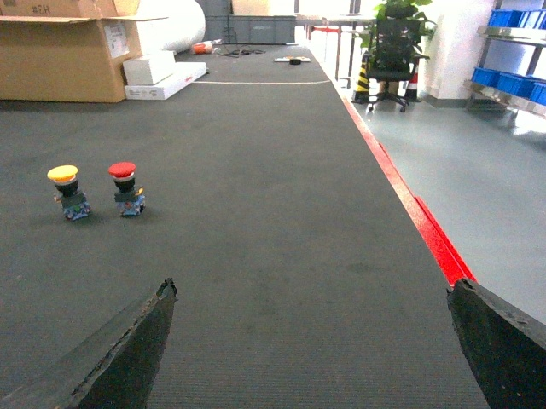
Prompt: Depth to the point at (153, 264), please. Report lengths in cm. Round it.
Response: Depth: 43 centimetres.

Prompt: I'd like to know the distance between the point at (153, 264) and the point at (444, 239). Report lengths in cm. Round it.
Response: Roughly 40 centimetres in a straight line.

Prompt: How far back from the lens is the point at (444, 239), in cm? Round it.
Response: Around 49 centimetres.

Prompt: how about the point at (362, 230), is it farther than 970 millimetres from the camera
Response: No

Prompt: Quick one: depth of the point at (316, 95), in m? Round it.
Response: The point at (316, 95) sits about 1.26 metres away.

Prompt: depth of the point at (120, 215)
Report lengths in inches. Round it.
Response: 21 inches.

